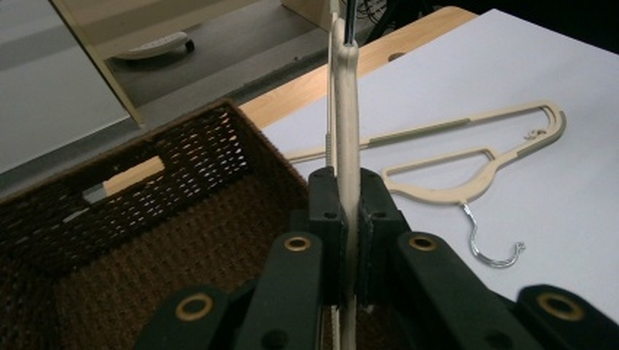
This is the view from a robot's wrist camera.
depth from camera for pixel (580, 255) In camera coordinates, pixel (580, 255) has a depth of 12.8 inches.
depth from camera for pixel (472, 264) In camera coordinates, pixel (472, 264) has a depth of 13.0 inches.
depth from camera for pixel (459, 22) In camera coordinates, pixel (459, 22) has a depth of 26.2 inches.
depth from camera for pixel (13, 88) In camera coordinates, pixel (13, 88) has a depth of 41.4 inches.
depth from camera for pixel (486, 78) In camera coordinates, pixel (486, 78) has a depth of 20.3 inches.
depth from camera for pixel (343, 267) In camera coordinates, pixel (343, 267) has a depth of 3.4 inches.
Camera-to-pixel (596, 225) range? Looking through the camera, pixel (596, 225) is about 13.6 inches away.
